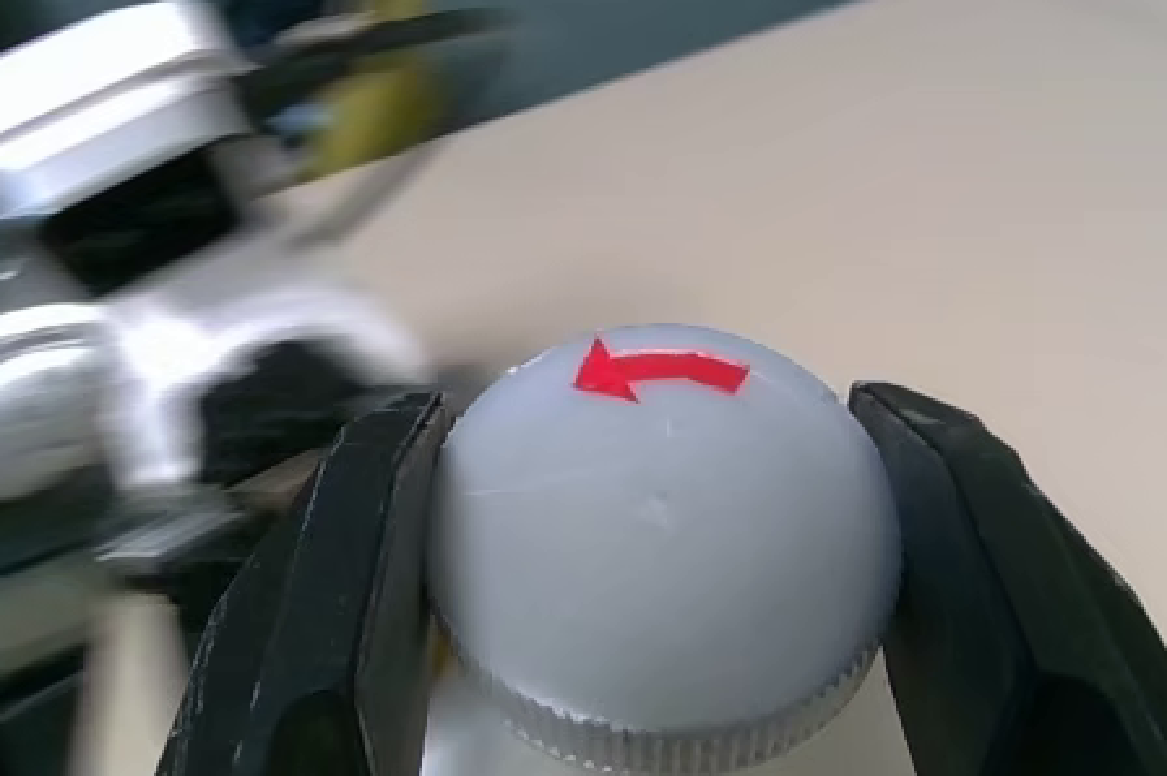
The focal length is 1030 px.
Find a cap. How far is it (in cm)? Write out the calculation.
Position in the image: (660, 532)
Edge pixels: (431, 550), (897, 550)
Apparent span = 897 - 431 = 466 px
Physical span: about 4.8 cm
Depth = focal length * physical span / apparent span = 1030 * 4.8 / 466 = 10.6 cm
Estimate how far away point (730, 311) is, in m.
0.456
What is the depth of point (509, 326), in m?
0.490
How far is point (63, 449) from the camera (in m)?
0.284
